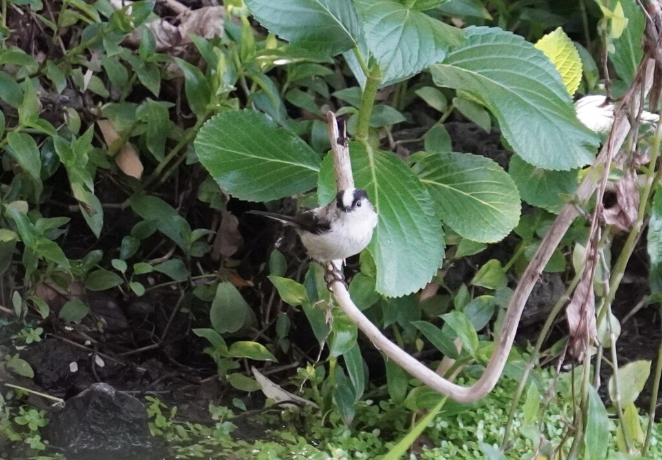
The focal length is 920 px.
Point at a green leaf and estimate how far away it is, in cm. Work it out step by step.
Location: (520, 96)
Edge pixels: (465, 31), (587, 163)
Apparent size = √((587 - 465)² + (163 - 31)²) = 180 px
Real size ≈ 13.9 cm
Distance from the camera = focal length × real size / apparent size = 920 × 13.9 / 180 = 71.0 cm
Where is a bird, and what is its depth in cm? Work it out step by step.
Location: (333, 226)
Edge pixels: (250, 213), (376, 219)
Apparent size = √((376 - 250)² + (219 - 213)²) = 126 px
Real size ≈ 10.5 cm
Distance from the camera = focal length × real size / apparent size = 920 × 10.5 / 126 = 76.7 cm
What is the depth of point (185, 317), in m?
0.932
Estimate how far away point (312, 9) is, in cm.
70.1
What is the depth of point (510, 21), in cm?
100.8
